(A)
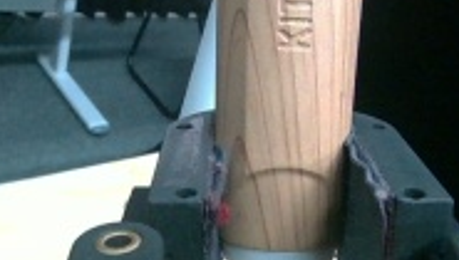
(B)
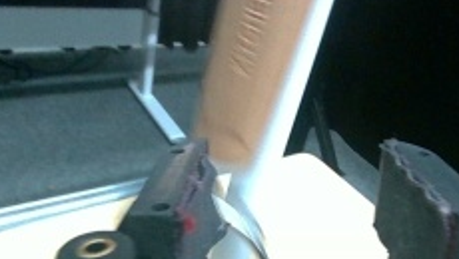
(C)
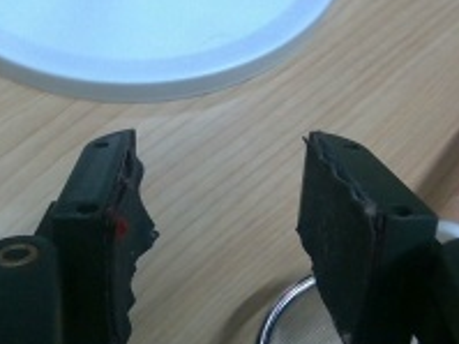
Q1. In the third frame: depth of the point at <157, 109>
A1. 0.196 m

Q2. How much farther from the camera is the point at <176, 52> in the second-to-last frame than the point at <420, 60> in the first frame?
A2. 1.318 m

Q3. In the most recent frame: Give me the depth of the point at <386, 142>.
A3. 0.207 m

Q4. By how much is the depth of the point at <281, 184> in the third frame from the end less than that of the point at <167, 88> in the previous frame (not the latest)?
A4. 2.045 m

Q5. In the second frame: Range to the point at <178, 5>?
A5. 2.412 m

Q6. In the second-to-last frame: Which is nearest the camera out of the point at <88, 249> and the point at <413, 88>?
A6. the point at <88, 249>

